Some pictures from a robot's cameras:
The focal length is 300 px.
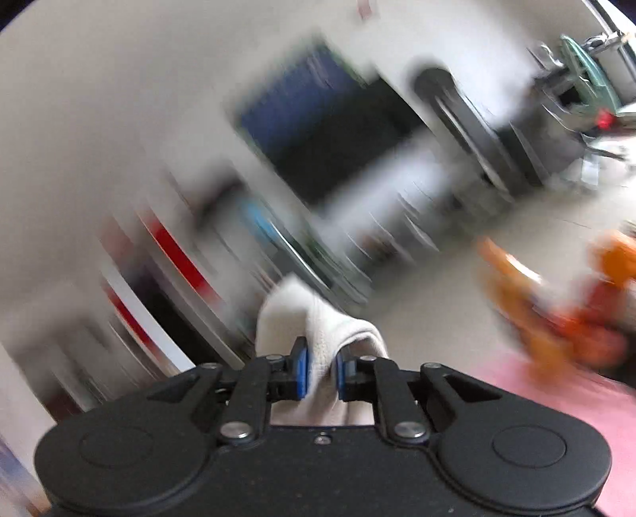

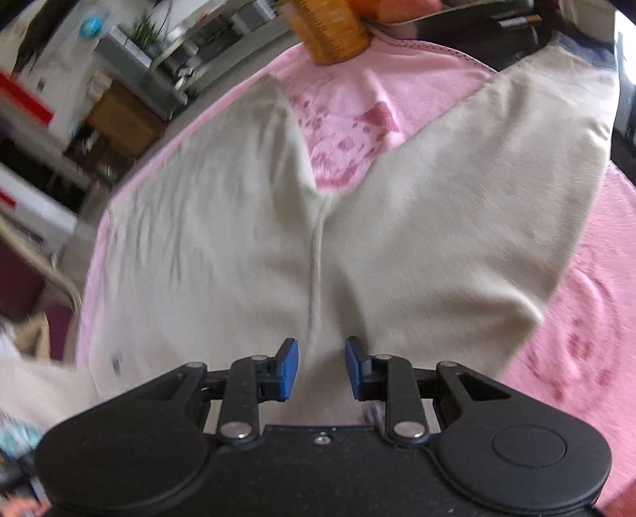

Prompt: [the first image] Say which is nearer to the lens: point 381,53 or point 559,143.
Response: Point 559,143 sits closer.

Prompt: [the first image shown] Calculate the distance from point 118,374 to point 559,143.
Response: Roughly 19.1 ft in a straight line.

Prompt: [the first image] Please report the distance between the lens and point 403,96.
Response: 6.6 ft.

